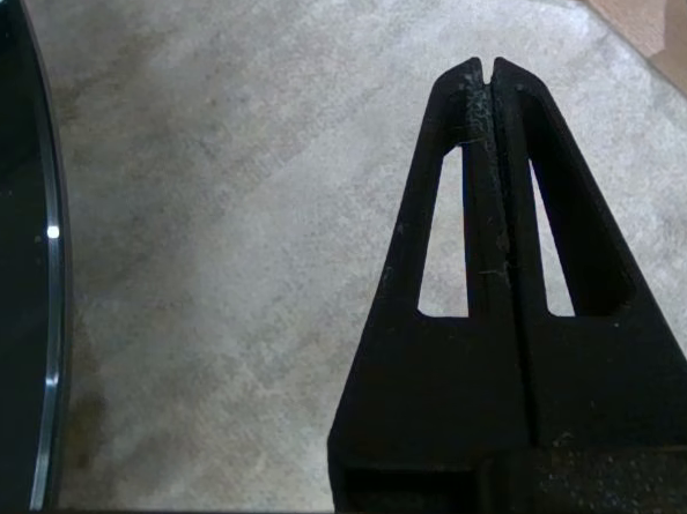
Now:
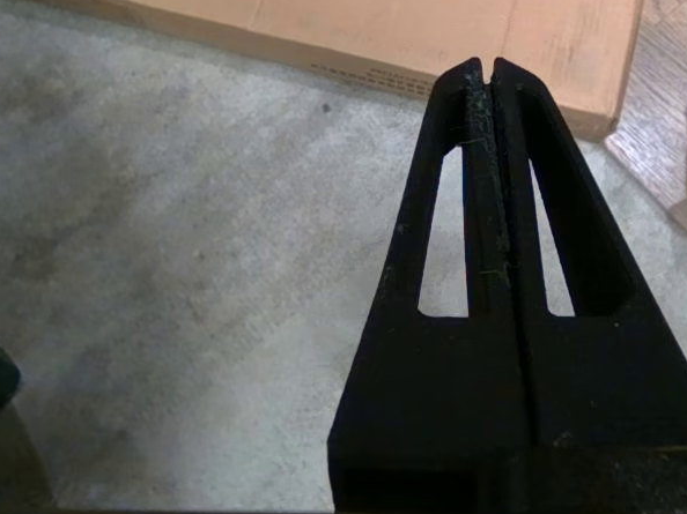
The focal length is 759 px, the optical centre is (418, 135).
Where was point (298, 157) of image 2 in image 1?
[303, 16]
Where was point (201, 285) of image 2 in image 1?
[213, 128]
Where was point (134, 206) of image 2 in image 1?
[150, 60]
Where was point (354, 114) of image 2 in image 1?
out of view
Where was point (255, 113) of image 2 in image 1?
out of view
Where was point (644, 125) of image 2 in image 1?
out of view
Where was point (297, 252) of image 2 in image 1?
[303, 98]
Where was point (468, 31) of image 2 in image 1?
out of view
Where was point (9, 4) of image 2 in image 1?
out of view
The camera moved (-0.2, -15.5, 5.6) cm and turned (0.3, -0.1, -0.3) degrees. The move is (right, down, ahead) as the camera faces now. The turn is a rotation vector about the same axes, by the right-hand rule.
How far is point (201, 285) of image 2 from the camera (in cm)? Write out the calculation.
Same point in image 1: (213, 128)
Lens distortion: small
With the camera's turn undone = (213, 128) rotated by (-0.3, 0.1, 0.3) degrees = (214, 131)
Parallax in y = 131 − 285 = -154 px
Pixels from centre = 131 − 135 = -4 px
Depth = (focal length × move down − pixels from centre × move ahead) / parallax = (759 × (-15.5) − (-4) × 5.6) / (-154) = (-11764.5 − (-22.4)) / (-154) = -11742.1 / (-154) = 76.2 cm
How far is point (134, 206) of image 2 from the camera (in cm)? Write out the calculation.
Same point in image 1: (150, 60)
Lens distortion: small
With the camera's turn undone = (150, 60) rotated by (-0.3, 0.1, 0.3) degrees = (152, 63)
Parallax in y = 63 − 206 = -143 px
Pixels from centre = 63 − 135 = -72 px
Depth = (focal length × move down − pixels from centre × move ahead) / parallax = (759 × (-15.5) − (-72) × 5.6) / (-143) = (-11764.5 − (-403.2)) / (-143) = -11361.3 / (-143) = 79.4 cm
